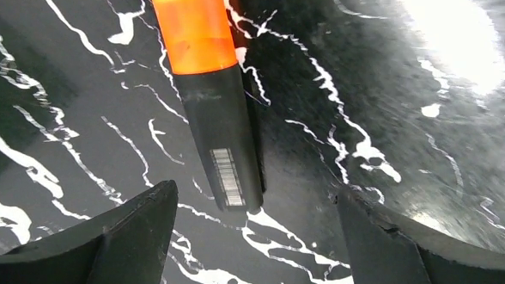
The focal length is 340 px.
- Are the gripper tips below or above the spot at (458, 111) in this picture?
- Below
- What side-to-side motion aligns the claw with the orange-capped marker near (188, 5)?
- Left: 0.9 inches
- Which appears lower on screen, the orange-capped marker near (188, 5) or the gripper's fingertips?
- The gripper's fingertips
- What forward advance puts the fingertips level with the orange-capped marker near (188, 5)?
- About 1.2 inches
